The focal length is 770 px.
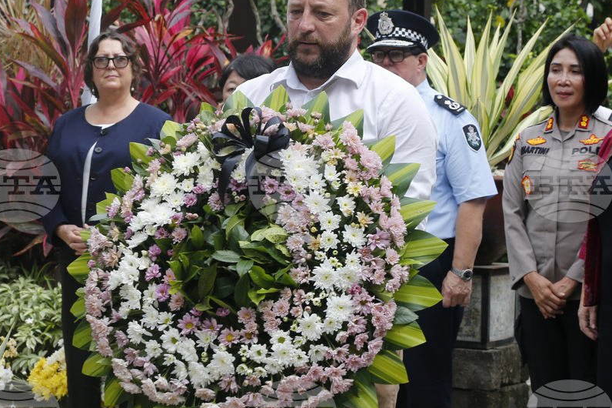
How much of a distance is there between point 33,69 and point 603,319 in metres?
3.46

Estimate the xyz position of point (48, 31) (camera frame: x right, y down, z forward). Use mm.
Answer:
(-1573, -1051, 4645)

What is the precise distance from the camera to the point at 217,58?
4880 mm

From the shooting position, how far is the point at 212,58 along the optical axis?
16.6ft

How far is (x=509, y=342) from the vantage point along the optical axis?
393 cm

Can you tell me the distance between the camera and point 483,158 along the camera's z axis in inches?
129

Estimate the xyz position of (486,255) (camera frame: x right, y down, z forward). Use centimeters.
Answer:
(90, 26, 387)

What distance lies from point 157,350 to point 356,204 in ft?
1.59

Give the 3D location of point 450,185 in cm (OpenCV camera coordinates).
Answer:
(61, -8, 326)

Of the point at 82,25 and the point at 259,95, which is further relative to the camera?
the point at 82,25

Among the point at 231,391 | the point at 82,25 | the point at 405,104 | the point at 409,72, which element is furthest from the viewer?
the point at 82,25

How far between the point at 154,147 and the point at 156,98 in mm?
3000

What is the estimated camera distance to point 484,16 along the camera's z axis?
8.92 m

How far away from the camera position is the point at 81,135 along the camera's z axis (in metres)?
3.18

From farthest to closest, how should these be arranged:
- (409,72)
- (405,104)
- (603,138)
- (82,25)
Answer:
(82,25), (409,72), (603,138), (405,104)

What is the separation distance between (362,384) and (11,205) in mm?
3872

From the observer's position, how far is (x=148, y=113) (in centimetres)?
326

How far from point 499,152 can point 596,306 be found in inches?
67.9

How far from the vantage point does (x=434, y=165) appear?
6.81ft

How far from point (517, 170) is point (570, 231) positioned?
36 cm

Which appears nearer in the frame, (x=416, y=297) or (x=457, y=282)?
(x=416, y=297)

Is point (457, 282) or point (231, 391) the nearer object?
point (231, 391)

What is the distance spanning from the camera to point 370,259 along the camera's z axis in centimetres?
150
